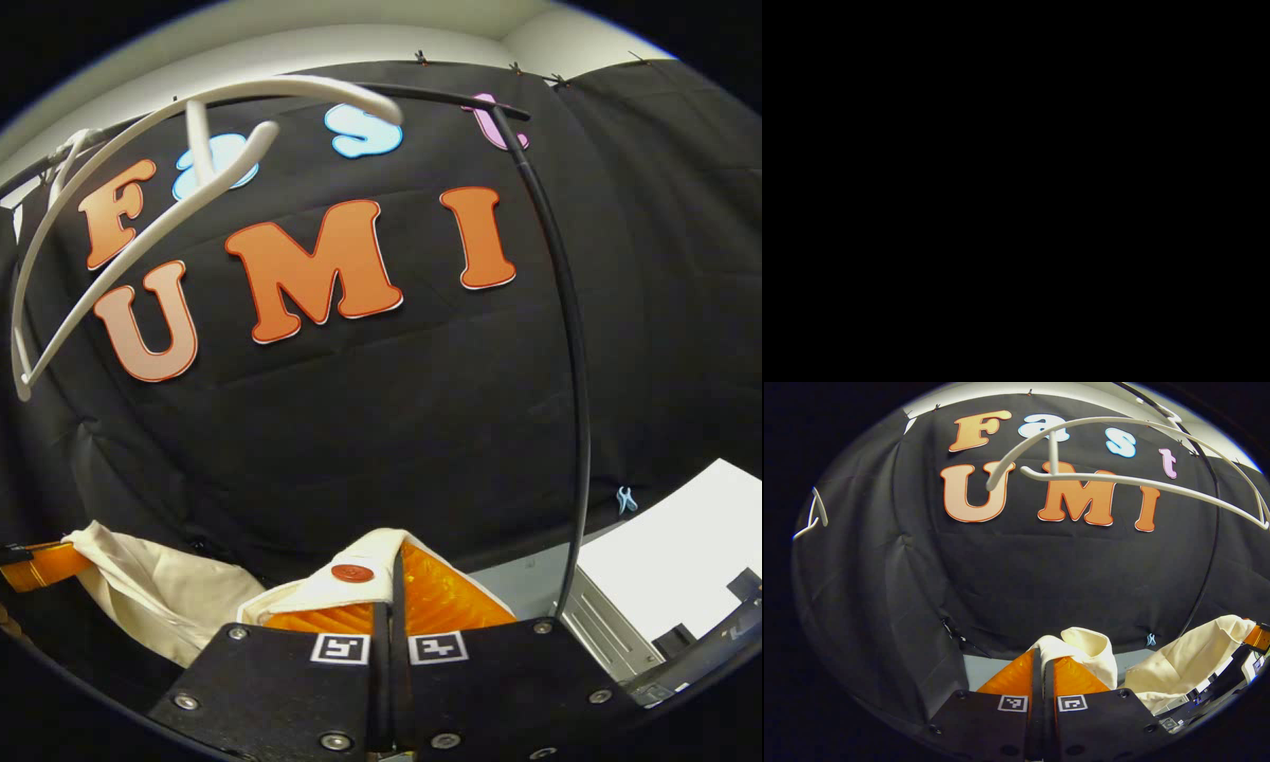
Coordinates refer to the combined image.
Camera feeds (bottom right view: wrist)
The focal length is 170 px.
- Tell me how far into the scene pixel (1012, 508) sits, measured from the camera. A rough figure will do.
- I'd say 28 in.
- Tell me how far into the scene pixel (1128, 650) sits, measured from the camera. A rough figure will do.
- I'd say 44 in.
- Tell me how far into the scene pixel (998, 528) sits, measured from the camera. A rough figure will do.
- I'd say 30 in.
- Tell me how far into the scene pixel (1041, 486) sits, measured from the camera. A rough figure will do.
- I'd say 26 in.
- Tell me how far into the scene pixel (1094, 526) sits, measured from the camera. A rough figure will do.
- I'd say 29 in.
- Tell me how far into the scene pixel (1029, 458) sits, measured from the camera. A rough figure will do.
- I'd say 24 in.
